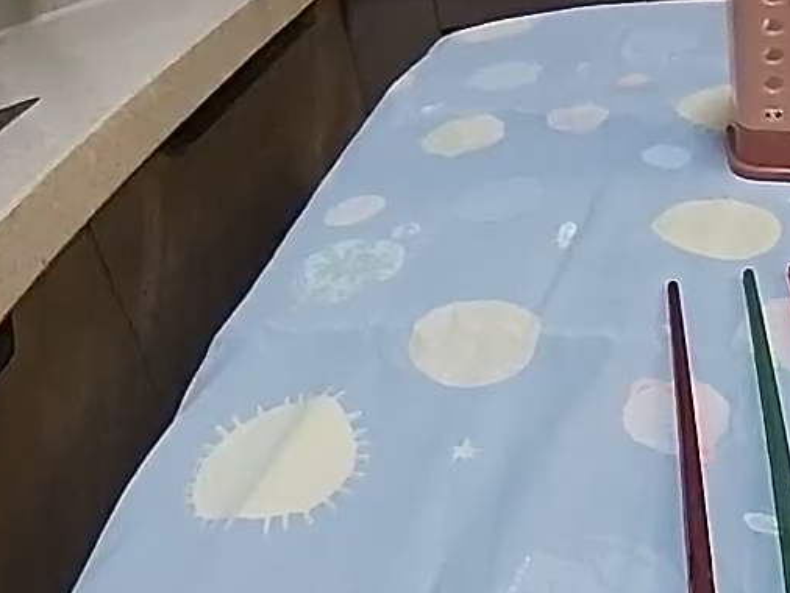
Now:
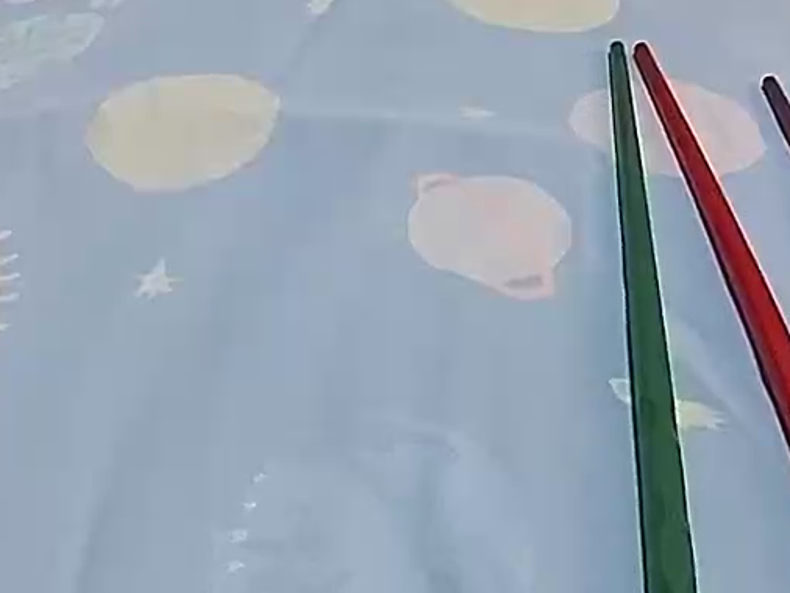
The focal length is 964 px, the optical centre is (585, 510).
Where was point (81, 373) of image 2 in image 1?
[417, 507]
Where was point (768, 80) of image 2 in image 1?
out of view
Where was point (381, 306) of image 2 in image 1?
[606, 469]
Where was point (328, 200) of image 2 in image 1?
[573, 397]
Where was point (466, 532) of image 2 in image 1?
out of view
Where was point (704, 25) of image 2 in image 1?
out of view
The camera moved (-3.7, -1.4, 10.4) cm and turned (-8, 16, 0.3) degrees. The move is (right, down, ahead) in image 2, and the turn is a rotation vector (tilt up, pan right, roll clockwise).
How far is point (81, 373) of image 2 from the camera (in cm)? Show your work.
Match in image 1: (417, 507)
Lens distortion: too large to triangulate
Depth by eye ≈ 16.2 cm
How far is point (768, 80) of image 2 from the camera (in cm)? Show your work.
Match in image 1: out of view, so can't triangulate
Depth by eye ≈ 24.6 cm
